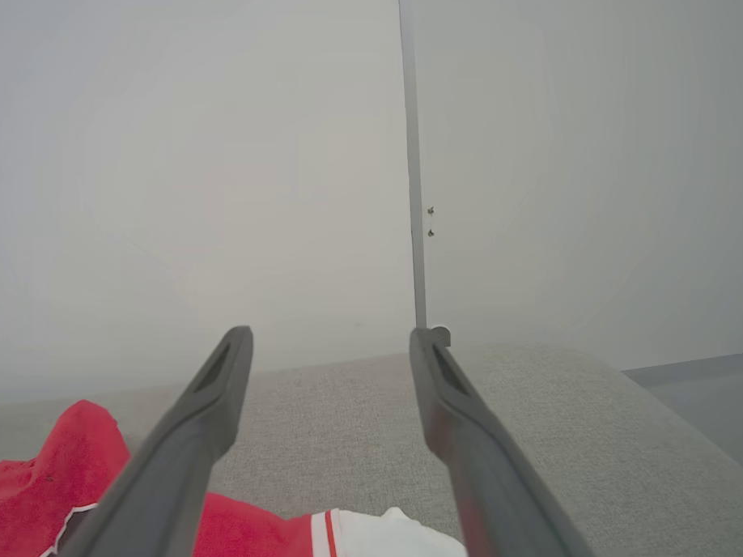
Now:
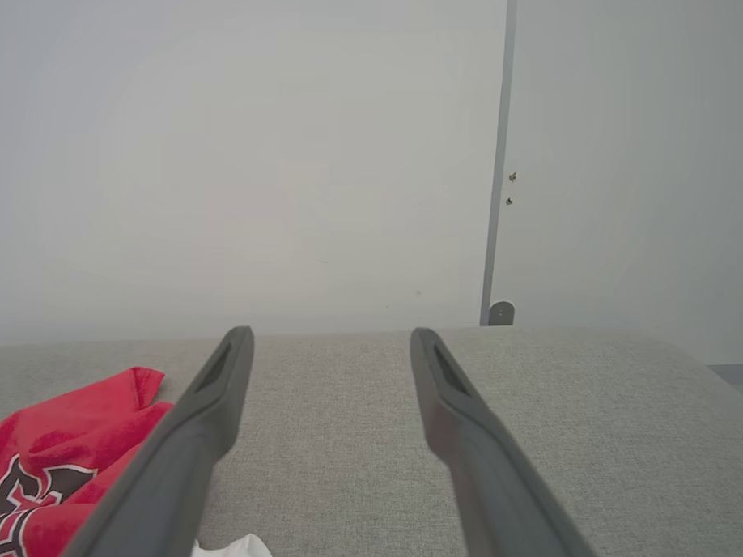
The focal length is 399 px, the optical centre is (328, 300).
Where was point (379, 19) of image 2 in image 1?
[291, 76]
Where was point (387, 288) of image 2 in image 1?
[325, 323]
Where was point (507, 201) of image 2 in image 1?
[429, 233]
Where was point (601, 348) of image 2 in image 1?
[518, 361]
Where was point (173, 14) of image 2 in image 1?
[94, 77]
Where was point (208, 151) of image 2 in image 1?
[137, 203]
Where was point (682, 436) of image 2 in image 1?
[588, 435]
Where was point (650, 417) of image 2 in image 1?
[559, 420]
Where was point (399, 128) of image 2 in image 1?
[319, 172]
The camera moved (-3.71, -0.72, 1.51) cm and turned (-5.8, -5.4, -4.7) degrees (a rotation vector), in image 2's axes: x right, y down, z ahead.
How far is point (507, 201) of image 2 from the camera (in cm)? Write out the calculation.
Same point in image 1: (429, 233)
Lens distortion: small
Corrected for the turn = (429, 233) rotated by (5.8, 5.4, 4.7) degrees = (480, 199)
Parallax in x = 480 - 507 = -27 px
Pixels from centre = 480 - 328 = 152 px
Depth = (focal length * move right - pixels from centre * move ahead) / parallax = (399 * (-3.71) - 152 * 1.51) / (-27) = (-1480.29 - 229.52) / (-27) = -1709.81 / (-27) = 63.3 cm
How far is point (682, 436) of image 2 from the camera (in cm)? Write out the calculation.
Same point in image 1: (588, 435)
Lens distortion: too large to triangulate
Depth ~ 29.4 cm
